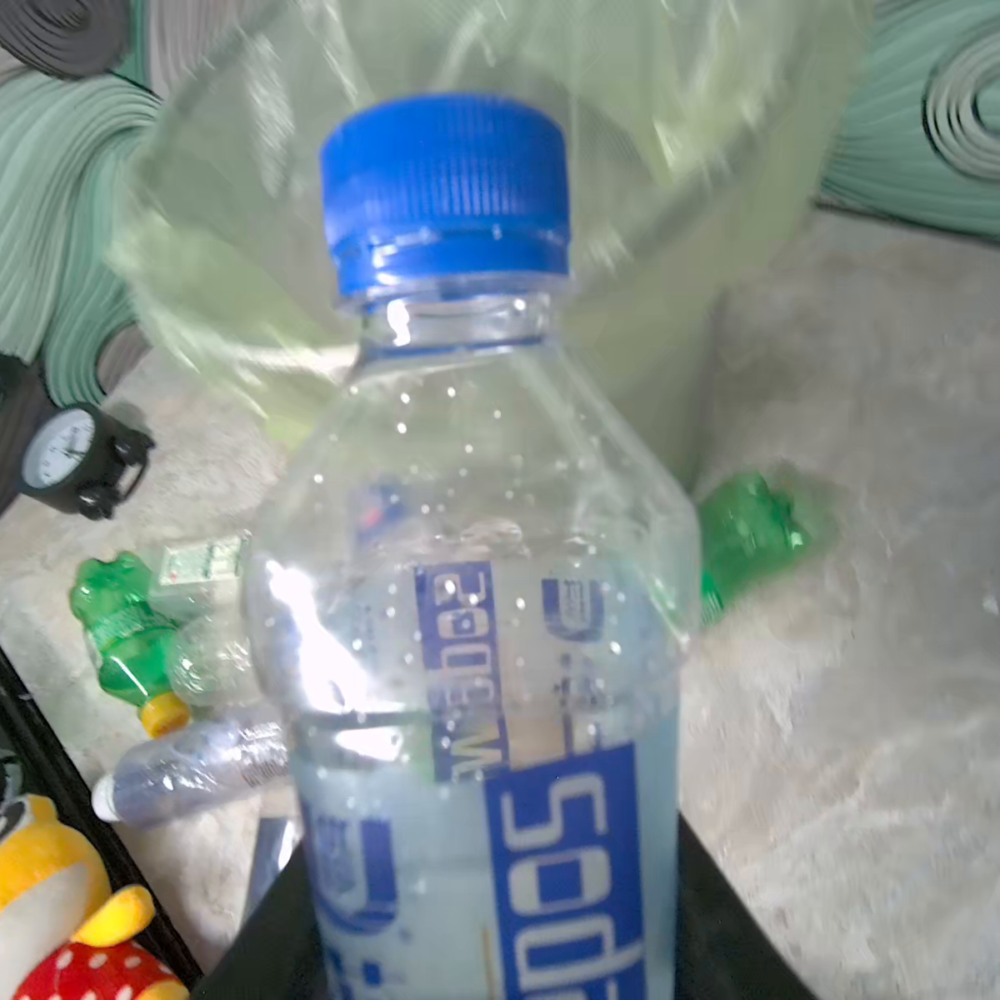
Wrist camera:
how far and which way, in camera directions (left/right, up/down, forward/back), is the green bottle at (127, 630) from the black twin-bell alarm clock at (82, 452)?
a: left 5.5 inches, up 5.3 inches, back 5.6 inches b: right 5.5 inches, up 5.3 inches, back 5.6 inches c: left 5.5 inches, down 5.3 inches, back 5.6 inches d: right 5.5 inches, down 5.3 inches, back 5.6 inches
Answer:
d
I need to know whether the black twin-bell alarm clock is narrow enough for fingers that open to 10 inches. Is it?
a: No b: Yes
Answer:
b
